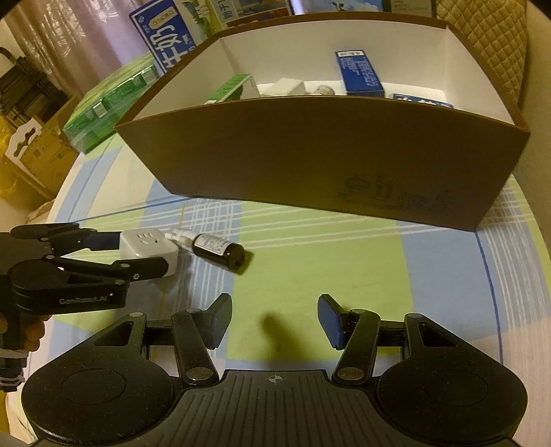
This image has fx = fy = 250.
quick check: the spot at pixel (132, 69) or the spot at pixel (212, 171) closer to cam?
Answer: That would be the spot at pixel (212, 171).
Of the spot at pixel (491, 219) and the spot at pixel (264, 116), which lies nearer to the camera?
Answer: The spot at pixel (264, 116) is closest.
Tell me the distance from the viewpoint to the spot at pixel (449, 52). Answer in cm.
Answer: The spot at pixel (449, 52) sits about 20.6 centimetres away.
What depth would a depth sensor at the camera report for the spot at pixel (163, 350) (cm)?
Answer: About 19.5 centimetres from the camera.
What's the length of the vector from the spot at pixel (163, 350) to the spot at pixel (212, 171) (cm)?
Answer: 17.0 centimetres
